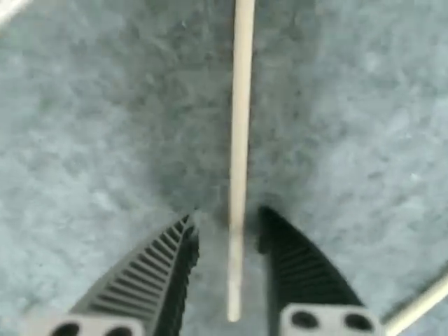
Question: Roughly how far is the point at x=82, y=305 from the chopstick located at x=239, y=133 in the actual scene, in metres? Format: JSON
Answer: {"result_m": 0.068}

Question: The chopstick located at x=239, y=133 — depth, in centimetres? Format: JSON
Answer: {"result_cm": 10.7}

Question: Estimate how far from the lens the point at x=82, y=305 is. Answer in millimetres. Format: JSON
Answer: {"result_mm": 79}

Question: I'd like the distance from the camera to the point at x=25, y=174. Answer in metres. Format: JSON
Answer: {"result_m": 0.117}

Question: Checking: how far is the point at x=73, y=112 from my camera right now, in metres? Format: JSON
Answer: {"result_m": 0.108}

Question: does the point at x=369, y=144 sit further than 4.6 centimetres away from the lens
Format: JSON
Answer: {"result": true}

